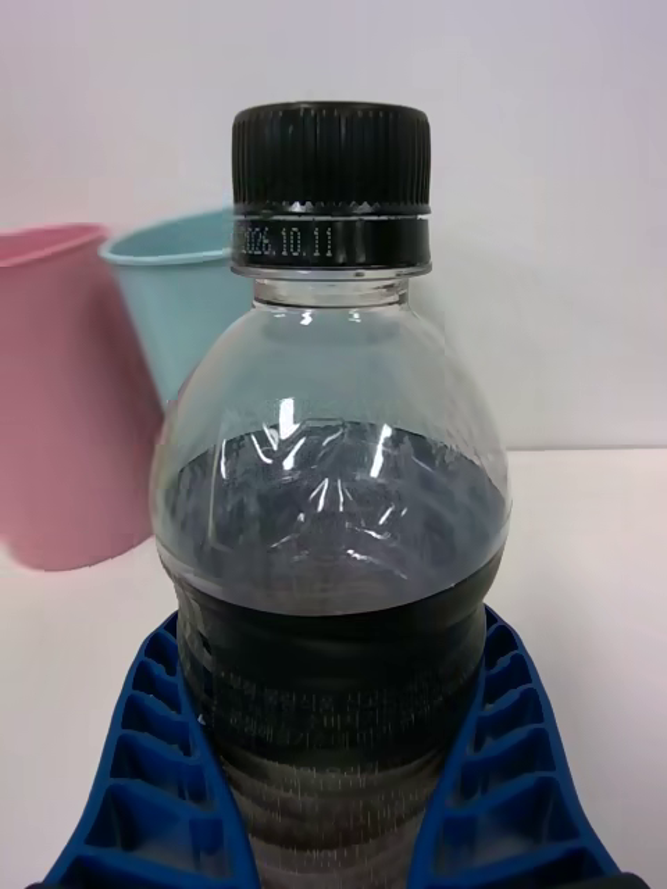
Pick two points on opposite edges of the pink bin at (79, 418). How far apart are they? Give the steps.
True span ~ 26.5 cm
Edge pixels: (80, 225), (80, 566)
Apparent span = 566 - 225 = 341 px
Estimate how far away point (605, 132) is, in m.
0.35
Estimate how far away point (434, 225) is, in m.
0.39
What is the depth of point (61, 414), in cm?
35.8
